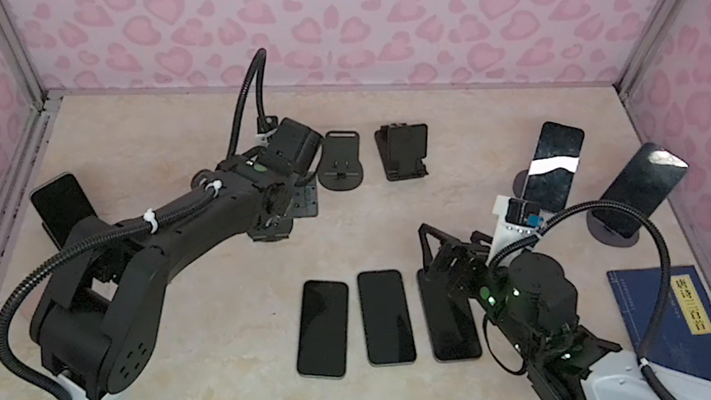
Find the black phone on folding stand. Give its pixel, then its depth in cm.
(449, 312), 102.2 cm
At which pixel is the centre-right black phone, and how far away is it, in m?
(387, 312), 0.929 m
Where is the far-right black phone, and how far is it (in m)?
(645, 181), 0.942 m
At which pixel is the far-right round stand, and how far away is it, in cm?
(604, 232), 102.6 cm
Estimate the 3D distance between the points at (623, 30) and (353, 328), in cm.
77.0
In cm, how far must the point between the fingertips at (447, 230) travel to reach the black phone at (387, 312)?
16.7
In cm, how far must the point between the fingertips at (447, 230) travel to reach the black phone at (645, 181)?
33.7
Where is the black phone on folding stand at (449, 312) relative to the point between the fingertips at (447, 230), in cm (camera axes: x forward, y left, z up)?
16.0, -4.1, -15.9
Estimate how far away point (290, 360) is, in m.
0.887
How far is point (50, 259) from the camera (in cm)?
46.5
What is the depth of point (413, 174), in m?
1.081
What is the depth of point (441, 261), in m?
0.765
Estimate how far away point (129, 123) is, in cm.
119.6
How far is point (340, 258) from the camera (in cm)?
99.2
